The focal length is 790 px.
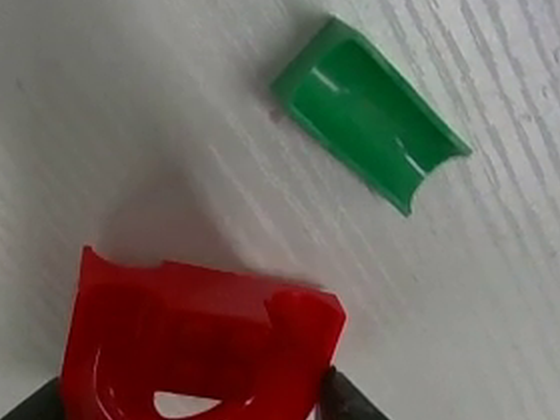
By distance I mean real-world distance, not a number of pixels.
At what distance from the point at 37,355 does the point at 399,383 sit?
7.3cm

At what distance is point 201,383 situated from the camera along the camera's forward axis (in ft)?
0.445

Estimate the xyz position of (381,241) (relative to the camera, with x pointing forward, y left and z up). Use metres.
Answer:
(0.150, -0.019, -0.006)

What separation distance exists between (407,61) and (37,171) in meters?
0.066

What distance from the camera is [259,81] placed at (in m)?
0.136

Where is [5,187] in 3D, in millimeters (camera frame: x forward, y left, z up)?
(136, 48, 4)

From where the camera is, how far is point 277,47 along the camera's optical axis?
0.442ft

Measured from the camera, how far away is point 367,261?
0.151m

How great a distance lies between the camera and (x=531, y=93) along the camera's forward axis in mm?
144

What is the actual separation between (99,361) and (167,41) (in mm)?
54

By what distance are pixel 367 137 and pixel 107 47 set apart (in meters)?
0.045

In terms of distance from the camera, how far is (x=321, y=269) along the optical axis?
150 millimetres

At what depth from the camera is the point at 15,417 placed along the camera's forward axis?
0.372 feet

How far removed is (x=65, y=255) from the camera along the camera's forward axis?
14.2 cm

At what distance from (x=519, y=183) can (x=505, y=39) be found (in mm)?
27

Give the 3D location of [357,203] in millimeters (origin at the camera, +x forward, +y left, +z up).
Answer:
(146, -14, 1)

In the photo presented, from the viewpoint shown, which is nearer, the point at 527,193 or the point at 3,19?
the point at 3,19

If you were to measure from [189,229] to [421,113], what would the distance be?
4.5 cm

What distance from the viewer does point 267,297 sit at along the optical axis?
142 millimetres
